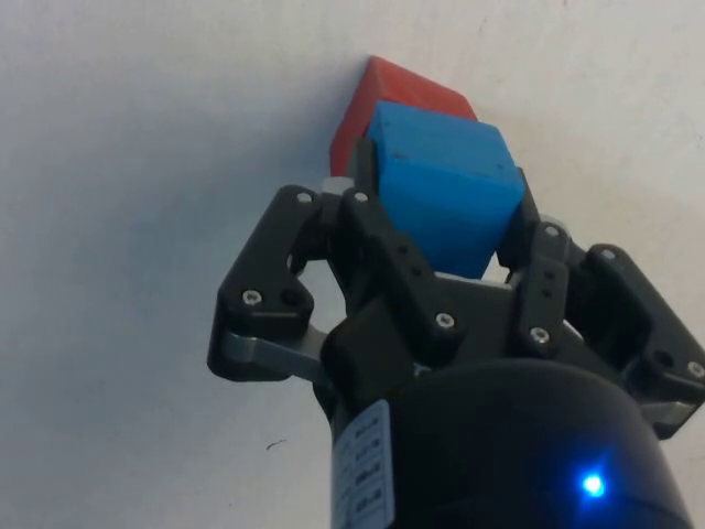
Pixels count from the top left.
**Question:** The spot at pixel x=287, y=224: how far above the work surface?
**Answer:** 14.5cm.

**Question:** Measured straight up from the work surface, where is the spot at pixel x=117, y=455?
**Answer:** 0.0cm.

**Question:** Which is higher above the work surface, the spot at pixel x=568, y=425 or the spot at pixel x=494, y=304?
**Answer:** The spot at pixel x=568, y=425.

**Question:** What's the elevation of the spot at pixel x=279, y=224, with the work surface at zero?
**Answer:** 14.5cm.

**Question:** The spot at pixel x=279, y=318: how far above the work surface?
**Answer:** 18.3cm.

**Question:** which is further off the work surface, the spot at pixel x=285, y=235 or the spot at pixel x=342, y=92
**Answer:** The spot at pixel x=285, y=235.

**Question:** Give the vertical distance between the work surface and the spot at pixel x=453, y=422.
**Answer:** 22.5cm.

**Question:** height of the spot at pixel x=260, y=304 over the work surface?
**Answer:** 18.0cm.

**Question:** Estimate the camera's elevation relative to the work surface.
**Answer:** 30.1cm.

